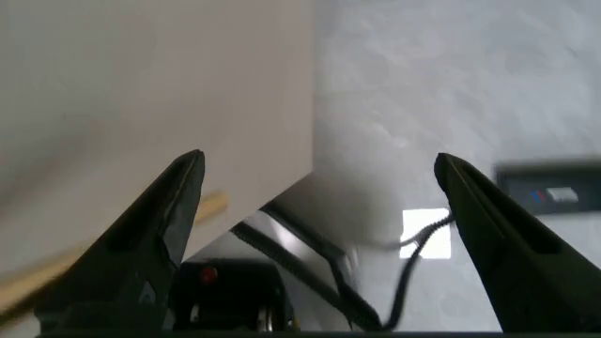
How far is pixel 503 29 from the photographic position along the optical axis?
56.9cm

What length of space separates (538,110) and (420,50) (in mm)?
257

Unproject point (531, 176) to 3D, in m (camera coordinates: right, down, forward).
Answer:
(0.466, 0.018, 0.606)

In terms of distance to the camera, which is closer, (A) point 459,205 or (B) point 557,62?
(A) point 459,205

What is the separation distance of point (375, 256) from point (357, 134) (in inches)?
10.63

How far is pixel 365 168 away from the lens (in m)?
0.668

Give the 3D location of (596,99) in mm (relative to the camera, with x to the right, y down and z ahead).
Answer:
(561, -130, 571)

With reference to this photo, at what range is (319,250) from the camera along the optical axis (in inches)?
22.53

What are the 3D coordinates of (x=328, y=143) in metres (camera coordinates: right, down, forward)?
(0.065, -0.055, 0.678)

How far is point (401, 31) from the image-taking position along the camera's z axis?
608mm

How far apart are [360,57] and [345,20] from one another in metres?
0.083

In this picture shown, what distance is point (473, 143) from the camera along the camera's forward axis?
62.1 centimetres

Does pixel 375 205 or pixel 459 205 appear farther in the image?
pixel 375 205

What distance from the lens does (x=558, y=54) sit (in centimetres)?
55.8

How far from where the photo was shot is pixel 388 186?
0.660 meters

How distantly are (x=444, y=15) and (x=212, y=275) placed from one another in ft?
2.128

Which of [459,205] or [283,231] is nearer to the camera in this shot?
[459,205]

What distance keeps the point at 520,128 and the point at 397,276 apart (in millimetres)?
391

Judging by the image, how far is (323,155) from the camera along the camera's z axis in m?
0.686

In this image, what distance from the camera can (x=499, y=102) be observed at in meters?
0.595

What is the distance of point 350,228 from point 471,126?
329mm
